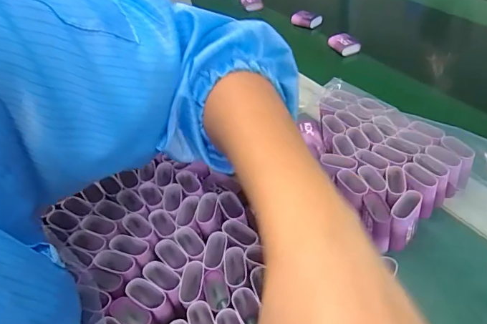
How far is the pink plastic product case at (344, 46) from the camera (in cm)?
61.9
